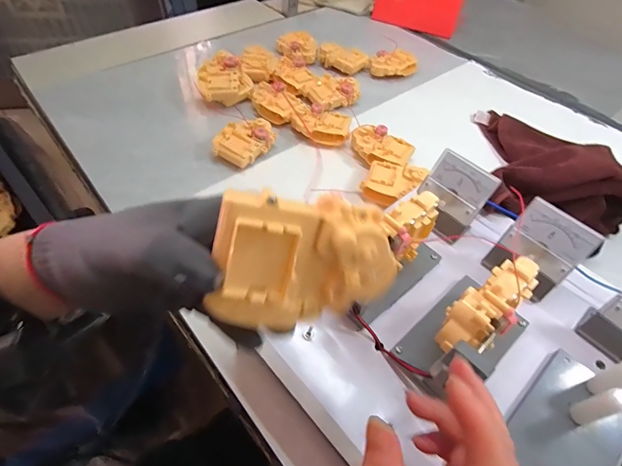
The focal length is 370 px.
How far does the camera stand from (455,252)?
400 mm

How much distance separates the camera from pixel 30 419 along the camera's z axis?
1.569ft

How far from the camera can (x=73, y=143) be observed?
577 mm

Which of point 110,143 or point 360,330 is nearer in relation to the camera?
point 360,330

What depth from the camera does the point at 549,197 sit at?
0.457 m

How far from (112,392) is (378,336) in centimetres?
46.9

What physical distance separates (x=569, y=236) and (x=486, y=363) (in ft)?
0.574

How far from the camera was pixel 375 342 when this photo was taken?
1.082ft

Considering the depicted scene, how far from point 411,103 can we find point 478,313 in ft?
1.667

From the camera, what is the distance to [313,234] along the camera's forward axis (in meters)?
0.187

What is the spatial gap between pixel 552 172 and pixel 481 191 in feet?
0.493

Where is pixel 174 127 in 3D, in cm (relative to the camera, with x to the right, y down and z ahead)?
(-27.4, -21.0, 73.3)

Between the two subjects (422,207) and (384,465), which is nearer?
(384,465)

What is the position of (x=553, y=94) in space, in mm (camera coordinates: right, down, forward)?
(489, -280, 744)

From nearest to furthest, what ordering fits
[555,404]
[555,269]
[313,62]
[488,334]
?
1. [488,334]
2. [555,404]
3. [555,269]
4. [313,62]

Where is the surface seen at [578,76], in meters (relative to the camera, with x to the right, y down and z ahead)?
(0.578, -0.337, 0.797)

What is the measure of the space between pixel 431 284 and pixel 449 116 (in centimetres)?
41.3

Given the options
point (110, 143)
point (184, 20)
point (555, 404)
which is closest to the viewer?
point (555, 404)

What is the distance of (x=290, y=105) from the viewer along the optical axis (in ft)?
2.021

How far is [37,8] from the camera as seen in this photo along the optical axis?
4.621 feet

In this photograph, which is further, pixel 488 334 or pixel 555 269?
pixel 555 269

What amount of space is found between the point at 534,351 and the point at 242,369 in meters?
0.280

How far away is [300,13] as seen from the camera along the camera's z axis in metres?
0.906
